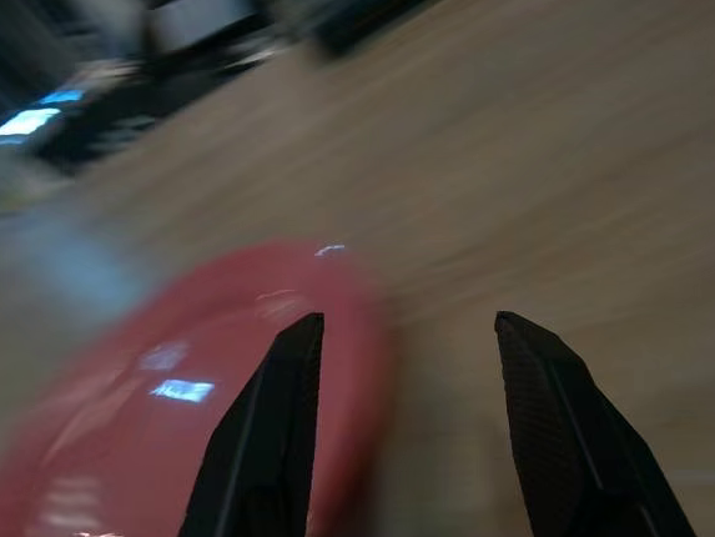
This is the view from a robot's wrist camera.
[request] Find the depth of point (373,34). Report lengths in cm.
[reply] 47.5
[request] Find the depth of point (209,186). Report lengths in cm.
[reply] 39.7
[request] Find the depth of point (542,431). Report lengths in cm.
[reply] 8.0
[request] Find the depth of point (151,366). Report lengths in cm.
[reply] 25.2
